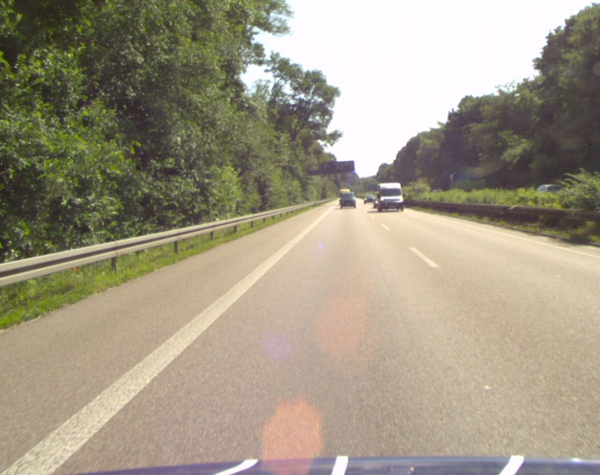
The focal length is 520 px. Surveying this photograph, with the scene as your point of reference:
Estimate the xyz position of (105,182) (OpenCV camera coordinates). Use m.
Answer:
(-4.43, -1.31, 12.36)

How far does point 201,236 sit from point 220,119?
7.31 metres

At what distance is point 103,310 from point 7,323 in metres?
1.26

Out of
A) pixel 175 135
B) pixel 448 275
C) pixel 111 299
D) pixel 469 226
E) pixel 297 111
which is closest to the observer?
pixel 111 299

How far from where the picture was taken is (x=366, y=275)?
10449 millimetres

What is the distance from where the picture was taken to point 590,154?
45919 mm

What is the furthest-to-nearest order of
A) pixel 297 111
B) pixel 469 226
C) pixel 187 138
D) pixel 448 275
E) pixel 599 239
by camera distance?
pixel 297 111
pixel 469 226
pixel 187 138
pixel 599 239
pixel 448 275

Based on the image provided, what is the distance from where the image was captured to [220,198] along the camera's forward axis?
24312 millimetres

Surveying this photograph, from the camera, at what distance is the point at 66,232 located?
11.7 m

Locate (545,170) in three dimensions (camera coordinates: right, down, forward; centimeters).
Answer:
(2892, -780, 5779)

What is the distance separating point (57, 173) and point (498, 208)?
767 inches

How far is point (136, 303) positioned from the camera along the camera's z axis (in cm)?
890

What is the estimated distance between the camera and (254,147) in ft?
114

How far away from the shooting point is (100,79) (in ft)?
47.5

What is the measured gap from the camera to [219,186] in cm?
2388

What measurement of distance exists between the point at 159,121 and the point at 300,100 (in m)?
58.7

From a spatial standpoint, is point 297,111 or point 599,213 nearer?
point 599,213

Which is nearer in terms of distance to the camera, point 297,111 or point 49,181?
point 49,181

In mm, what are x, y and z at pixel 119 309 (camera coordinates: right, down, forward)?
(-2799, 1094, 8542)

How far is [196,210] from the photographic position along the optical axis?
22911 mm

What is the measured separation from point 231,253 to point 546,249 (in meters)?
8.97

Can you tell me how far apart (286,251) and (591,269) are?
8.77 meters
